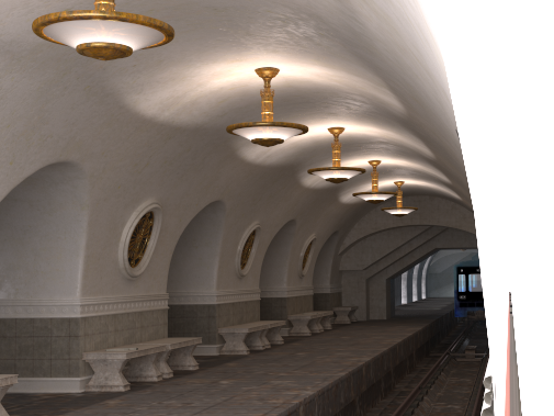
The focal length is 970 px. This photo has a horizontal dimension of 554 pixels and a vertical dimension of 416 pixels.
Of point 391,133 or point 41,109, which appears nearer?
point 41,109

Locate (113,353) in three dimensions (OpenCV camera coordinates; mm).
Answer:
(-2127, 1914, 13057)

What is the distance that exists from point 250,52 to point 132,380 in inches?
219

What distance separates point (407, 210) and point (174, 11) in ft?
55.8

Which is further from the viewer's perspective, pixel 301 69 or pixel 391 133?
pixel 391 133

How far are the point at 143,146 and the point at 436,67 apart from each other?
874cm

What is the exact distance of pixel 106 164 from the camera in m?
12.7

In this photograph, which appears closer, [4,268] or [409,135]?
[4,268]

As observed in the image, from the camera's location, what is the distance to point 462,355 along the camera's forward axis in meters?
29.0

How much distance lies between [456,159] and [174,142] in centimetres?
399

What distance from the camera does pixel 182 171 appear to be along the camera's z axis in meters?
15.0

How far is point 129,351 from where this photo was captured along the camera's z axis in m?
13.2

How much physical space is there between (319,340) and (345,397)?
8.00m

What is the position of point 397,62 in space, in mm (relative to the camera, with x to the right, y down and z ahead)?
(1000, -1212, 8020)

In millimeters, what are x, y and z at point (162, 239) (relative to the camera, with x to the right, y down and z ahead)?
(-1805, 508, 15803)

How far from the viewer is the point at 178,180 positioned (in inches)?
597

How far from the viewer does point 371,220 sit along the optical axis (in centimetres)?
3098

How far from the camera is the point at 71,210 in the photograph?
12.9 m

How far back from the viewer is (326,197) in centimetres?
2431

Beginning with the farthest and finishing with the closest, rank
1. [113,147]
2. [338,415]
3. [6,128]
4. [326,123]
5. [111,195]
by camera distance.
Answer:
1. [326,123]
2. [338,415]
3. [111,195]
4. [113,147]
5. [6,128]

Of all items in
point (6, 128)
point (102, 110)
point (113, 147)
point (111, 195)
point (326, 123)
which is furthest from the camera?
point (326, 123)

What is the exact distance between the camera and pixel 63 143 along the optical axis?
1132cm

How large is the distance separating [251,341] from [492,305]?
704 inches
